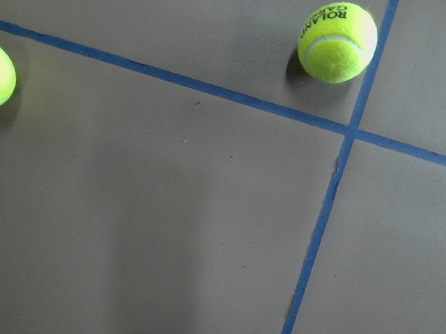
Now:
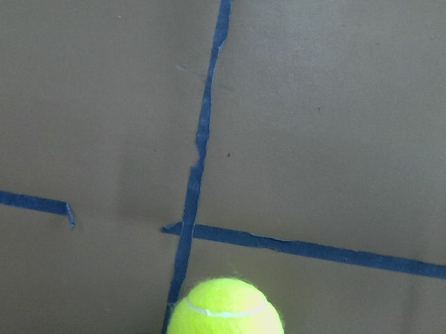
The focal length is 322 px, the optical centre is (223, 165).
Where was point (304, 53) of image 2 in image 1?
out of view
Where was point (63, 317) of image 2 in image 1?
out of view
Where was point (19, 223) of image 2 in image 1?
out of view
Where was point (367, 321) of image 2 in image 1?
[88, 94]
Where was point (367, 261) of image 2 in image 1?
[94, 55]
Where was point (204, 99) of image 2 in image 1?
out of view
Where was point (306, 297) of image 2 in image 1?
[50, 73]
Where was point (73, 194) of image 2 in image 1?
out of view
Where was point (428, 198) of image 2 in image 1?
[142, 18]
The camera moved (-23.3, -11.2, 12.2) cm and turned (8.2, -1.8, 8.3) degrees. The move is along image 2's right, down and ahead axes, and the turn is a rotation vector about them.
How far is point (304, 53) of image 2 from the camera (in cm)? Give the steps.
Same point in image 1: out of view, so can't triangulate
Depth by eye: about 24.1 cm
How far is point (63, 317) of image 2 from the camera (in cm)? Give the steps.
Same point in image 1: out of view, so can't triangulate
Depth by eye: about 23.1 cm
